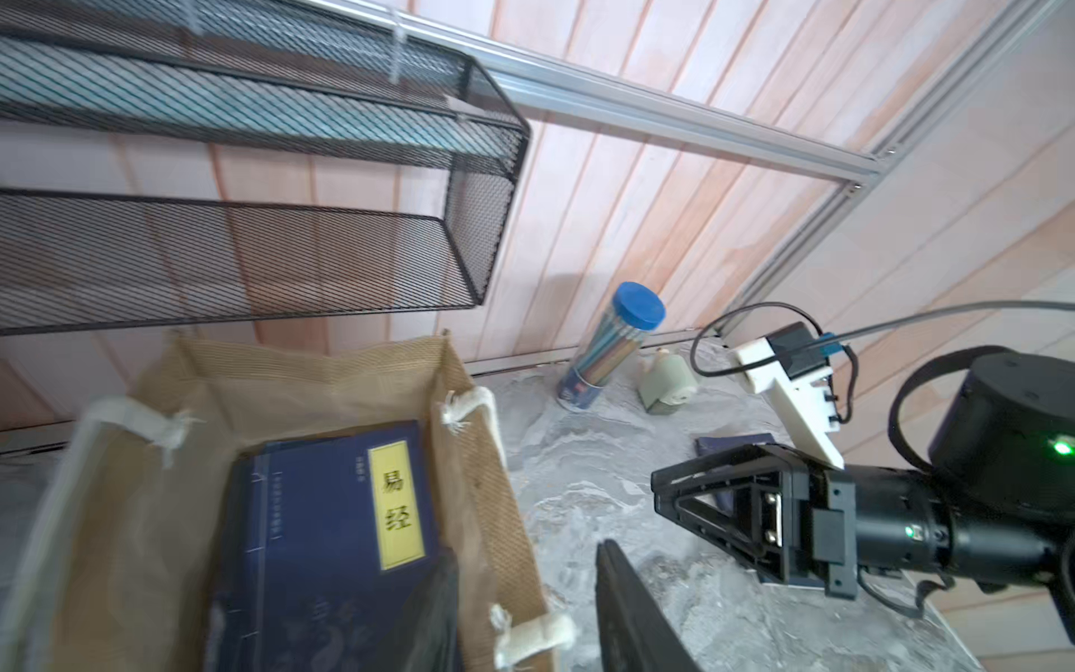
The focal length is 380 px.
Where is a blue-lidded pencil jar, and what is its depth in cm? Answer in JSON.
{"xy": [632, 316], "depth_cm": 44.1}
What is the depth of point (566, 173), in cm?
43.6
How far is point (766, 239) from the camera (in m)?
0.710
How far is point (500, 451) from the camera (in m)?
0.257
